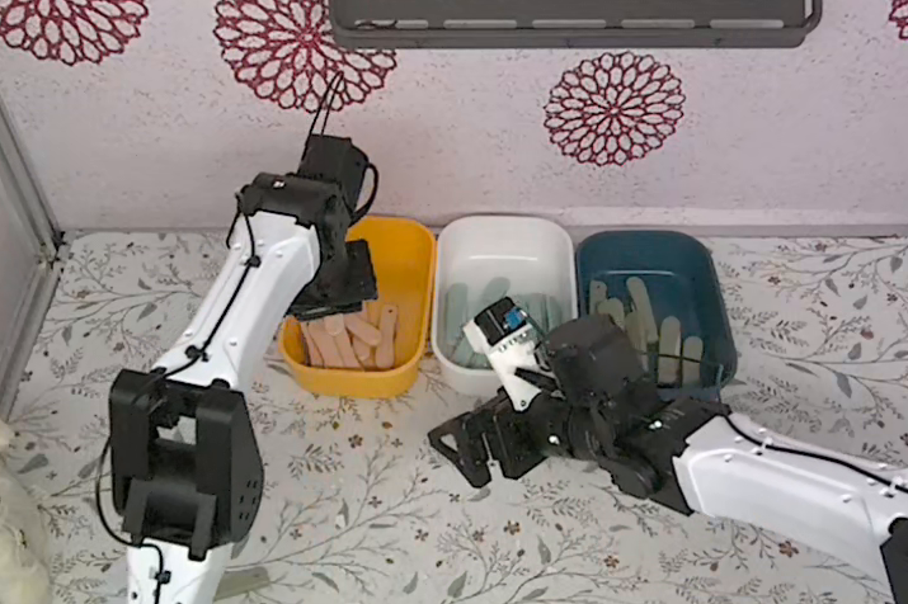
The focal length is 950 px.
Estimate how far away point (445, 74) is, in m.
1.105
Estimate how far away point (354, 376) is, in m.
1.089
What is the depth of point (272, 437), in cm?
104.5
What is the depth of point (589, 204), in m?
1.264
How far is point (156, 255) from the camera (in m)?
1.229
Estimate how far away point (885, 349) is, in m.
1.122
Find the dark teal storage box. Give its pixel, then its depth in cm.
(682, 272), 116.3 cm
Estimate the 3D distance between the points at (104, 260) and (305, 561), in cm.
51.0
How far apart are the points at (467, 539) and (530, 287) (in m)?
0.356
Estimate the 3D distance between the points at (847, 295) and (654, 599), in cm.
49.4
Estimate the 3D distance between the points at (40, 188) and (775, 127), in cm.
93.3
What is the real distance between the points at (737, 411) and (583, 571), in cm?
27.0
